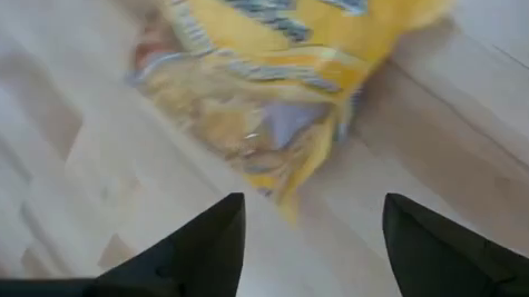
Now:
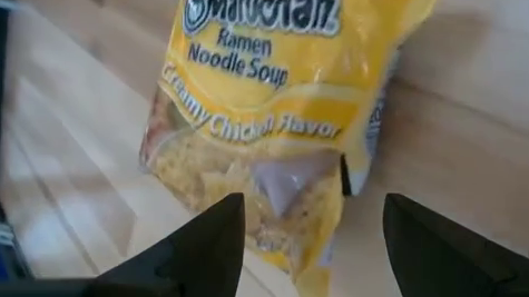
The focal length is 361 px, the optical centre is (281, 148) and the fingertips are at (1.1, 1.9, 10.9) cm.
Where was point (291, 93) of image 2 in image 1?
[308, 51]
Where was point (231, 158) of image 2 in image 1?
[234, 91]
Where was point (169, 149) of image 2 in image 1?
[167, 69]
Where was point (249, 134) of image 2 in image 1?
[257, 74]
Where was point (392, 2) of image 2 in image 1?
[407, 2]
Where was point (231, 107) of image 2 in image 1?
[240, 45]
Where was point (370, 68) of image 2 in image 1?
[378, 48]
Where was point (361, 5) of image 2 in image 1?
out of view
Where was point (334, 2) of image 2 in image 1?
out of view
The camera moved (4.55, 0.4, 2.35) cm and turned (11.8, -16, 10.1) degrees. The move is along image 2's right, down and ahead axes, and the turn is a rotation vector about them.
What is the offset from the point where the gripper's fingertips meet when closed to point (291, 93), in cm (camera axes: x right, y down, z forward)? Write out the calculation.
Same point in image 1: (308, 51)
Lens distortion: small
Corrected for the turn = (308, 51) rotated by (-11.8, 16, -10.1) degrees = (400, 112)
Disparity in x = 400 − 291 = 109 px
Pixels from centre = 400 − 281 = 119 px
Depth = (focal length × move right − pixels from centre × move ahead) / disparity = (361 × 4.55 − 119 × 2.35) / 109 = (1642.55 − 279.65) / 109 = 1362.9 / 109 = 12.5 cm
Right of the camera = (x − centre x) × depth / focal length = (291 − 281) × 12.5 / 361 = 0.3 cm
Down from the camera = (y − centre y) × depth / focal length = (93 − 148) × 12.5 / 361 = -1.9 cm
Offset = (right, down, depth) − fingertips = (0.3, -1.9, 12.5) − (1.1, 1.9, 10.9) = (-0.8, -3.8, 1.6) cm
Between the fingers? no
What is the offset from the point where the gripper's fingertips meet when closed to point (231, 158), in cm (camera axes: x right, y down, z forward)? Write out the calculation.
Same point in image 1: (234, 91)
Lens distortion: small
Corrected for the turn = (234, 91) rotated by (-11.8, 16, -10.1) degrees = (333, 166)
Disparity in x = 333 − 231 = 102 px
Pixels from centre = 333 − 281 = 52 px
Depth = (focal length × move right − pixels from centre × move ahead) / disparity = (361 × 4.55 − 52 × 2.35) / 102 = (1642.55 − 122.2) / 102 = 1520.35 / 102 = 14.9 cm
Right of the camera = (x − centre x) × depth / focal length = (231 − 281) × 14.9 / 361 = -2.1 cm
Down from the camera = (y − centre y) × depth / focal length = (158 − 148) × 14.9 / 361 = 0.4 cm
Offset = (right, down, depth) − fingertips = (-2.1, 0.4, 14.9) − (1.1, 1.9, 10.9) = (-3.2, -1.5, 4.0) cm
Between the fingers? no
